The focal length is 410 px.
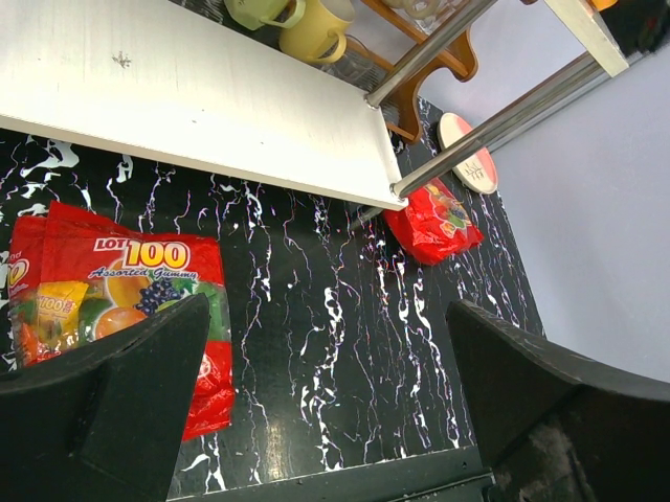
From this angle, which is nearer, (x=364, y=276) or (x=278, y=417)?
(x=278, y=417)

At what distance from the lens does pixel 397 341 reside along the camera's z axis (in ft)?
1.796

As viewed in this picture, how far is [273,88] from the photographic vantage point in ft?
1.591

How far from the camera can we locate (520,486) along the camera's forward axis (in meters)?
0.096

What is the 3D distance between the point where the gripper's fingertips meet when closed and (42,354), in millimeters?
221

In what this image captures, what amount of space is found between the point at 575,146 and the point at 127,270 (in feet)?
3.148

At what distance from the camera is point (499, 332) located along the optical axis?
0.110 metres

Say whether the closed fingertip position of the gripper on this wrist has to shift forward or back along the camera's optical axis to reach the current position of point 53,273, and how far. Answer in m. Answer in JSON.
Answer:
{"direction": "forward", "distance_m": 0.124}

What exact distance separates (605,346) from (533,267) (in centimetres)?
21.8

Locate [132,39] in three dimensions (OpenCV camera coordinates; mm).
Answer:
(-192, -203, 380)

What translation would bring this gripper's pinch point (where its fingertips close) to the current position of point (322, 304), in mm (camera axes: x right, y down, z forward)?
(-14, 40, 339)

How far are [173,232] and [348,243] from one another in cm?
23.8

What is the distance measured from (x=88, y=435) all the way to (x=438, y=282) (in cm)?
62.5

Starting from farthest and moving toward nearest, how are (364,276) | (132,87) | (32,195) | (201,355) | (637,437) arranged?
(364,276), (132,87), (32,195), (201,355), (637,437)

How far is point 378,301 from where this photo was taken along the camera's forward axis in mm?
554

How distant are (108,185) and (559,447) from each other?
0.407 m

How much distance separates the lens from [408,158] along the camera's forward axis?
2.502ft

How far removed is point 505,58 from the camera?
0.839 m

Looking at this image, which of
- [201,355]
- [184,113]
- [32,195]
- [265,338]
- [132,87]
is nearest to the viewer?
[201,355]

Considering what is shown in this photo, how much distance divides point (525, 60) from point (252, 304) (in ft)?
2.587

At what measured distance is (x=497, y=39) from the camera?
79.4cm

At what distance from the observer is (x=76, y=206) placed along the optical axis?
35.3cm

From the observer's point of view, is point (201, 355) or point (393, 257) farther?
point (393, 257)

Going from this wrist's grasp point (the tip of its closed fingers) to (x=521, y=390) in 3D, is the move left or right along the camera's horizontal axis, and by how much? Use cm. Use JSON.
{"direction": "right", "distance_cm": 4.6}

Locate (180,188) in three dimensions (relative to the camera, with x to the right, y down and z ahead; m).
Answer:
(-0.164, -0.069, 0.427)

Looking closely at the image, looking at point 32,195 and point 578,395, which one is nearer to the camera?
point 578,395

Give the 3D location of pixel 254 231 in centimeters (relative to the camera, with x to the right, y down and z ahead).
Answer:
(-9.3, -2.7, 46.7)
